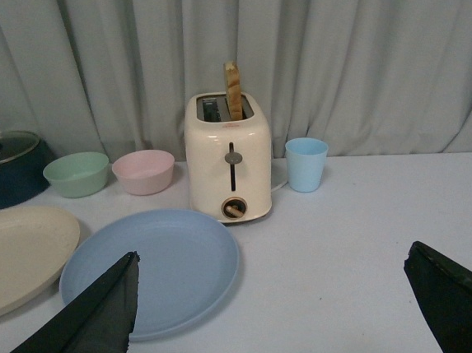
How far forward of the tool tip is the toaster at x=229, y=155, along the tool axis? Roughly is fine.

0.33 meters

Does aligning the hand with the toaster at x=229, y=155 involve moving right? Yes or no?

No

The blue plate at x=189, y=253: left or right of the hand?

Left

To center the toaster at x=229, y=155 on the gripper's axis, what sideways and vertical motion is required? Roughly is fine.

0.01 meters left and 0.13 meters down

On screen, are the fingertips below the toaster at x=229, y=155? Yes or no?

Yes

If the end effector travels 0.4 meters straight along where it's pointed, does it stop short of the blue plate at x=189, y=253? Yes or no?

No

